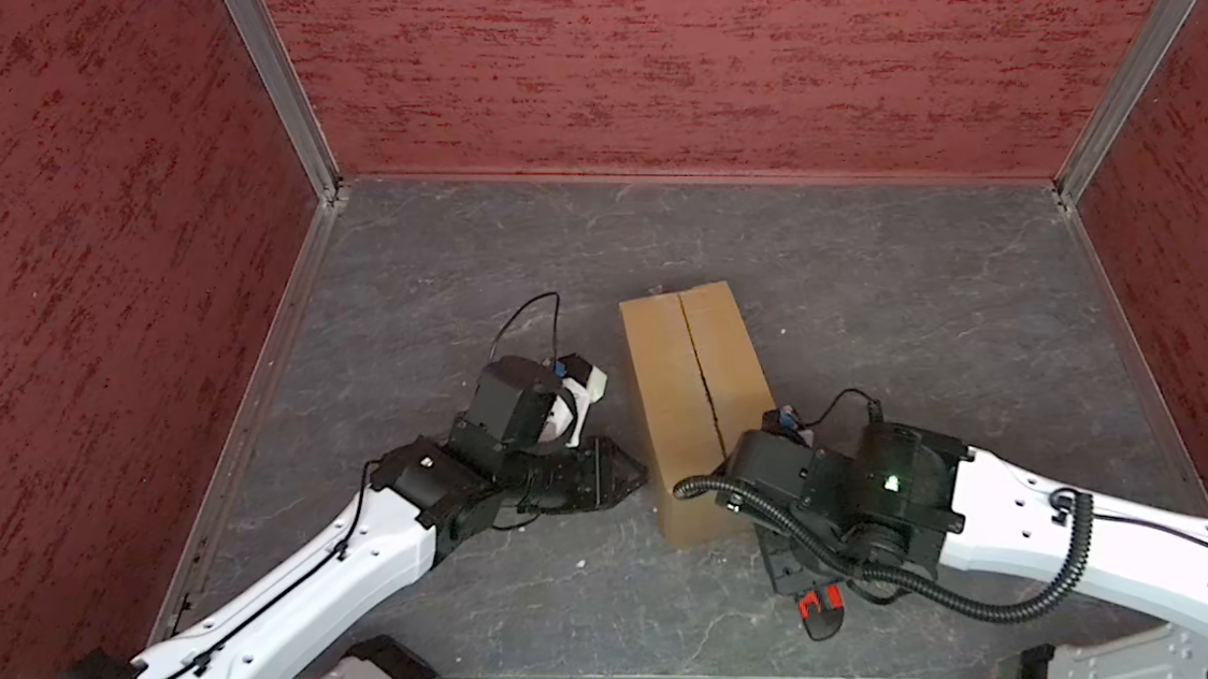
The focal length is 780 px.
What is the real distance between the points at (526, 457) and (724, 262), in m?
0.531
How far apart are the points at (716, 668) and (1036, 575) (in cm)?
43.6
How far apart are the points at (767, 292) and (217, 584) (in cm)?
74.4
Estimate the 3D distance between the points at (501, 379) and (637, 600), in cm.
35.6
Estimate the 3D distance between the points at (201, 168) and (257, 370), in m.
0.292
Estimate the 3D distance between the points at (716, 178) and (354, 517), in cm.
84.5
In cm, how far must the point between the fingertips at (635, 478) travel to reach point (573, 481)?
10.9
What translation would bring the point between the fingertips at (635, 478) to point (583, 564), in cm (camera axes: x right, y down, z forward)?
-6.1, 11.5, 6.7
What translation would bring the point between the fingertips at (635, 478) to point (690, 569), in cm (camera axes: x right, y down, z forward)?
5.8, 11.9, 6.3
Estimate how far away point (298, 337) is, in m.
1.058
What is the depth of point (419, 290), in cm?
109.6
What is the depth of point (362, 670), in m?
0.643
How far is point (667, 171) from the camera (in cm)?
126.2
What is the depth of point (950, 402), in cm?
100.0
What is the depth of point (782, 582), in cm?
62.4
